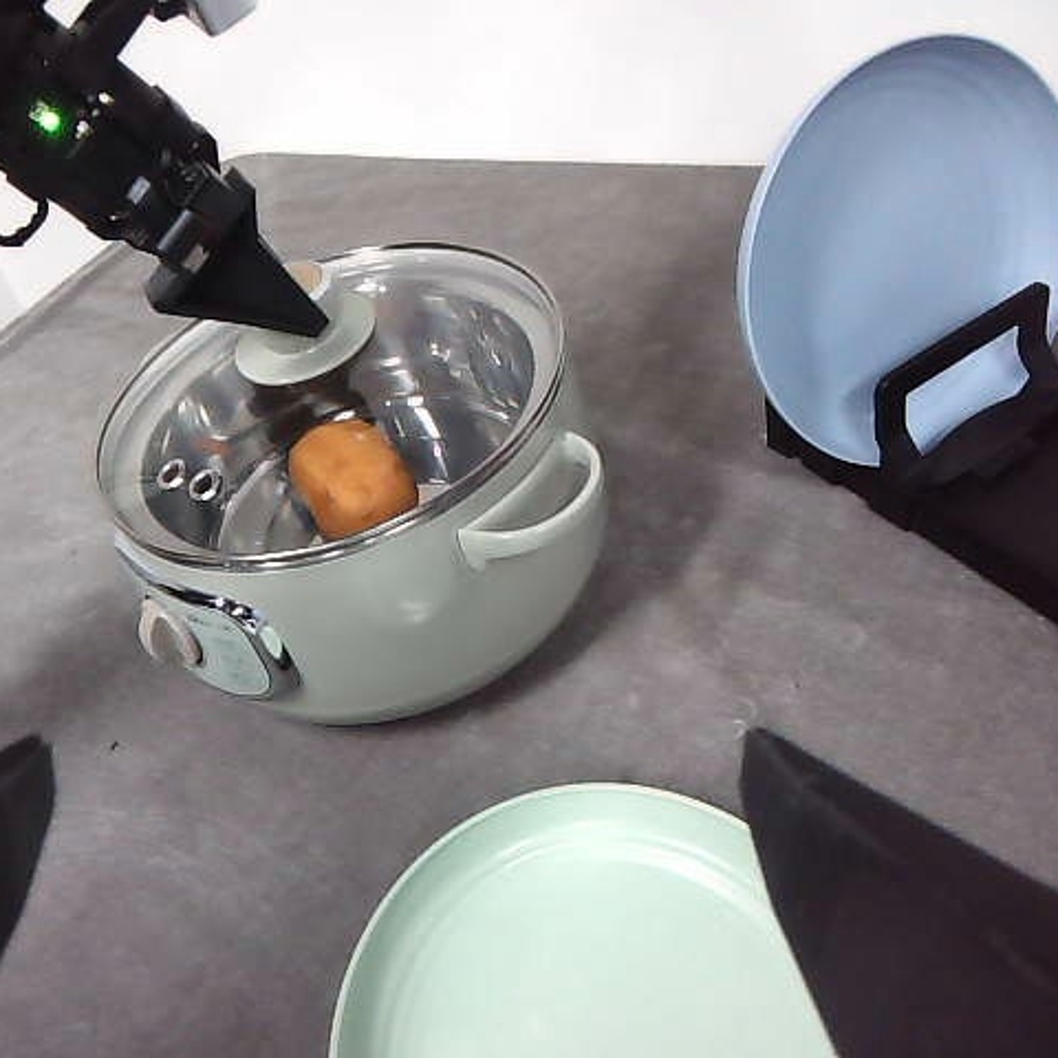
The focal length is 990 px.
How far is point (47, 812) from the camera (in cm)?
10.8
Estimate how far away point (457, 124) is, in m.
0.923
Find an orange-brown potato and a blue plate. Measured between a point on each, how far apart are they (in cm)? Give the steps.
Orange-brown potato: pixel (351, 479), depth ≈ 50.1 cm
Blue plate: pixel (920, 197), depth ≈ 49.6 cm
Difference in the image plane ≈ 31.5 cm
Depth difference = 50.1 − 49.6 = 0.5 cm
Distance = √(difference in the image plane² + depth difference²) = √(31.5² + 0.5²) = 31.5 cm
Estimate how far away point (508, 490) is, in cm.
42.6
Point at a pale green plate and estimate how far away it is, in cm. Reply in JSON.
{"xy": [587, 920], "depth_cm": 40.3}
